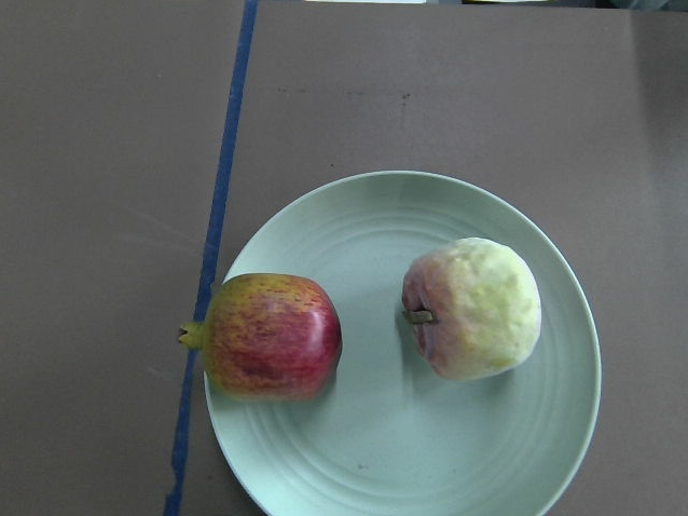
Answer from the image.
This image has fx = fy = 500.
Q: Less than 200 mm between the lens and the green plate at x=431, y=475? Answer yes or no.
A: No
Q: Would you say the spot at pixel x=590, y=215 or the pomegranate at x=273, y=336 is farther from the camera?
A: The spot at pixel x=590, y=215
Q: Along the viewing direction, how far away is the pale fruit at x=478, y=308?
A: 251 mm
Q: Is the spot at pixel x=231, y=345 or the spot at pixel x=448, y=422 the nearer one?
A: The spot at pixel x=231, y=345
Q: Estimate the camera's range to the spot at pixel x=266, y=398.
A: 262 mm
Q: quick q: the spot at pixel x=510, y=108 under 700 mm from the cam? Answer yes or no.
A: Yes
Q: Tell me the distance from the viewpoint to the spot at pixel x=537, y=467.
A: 283 mm
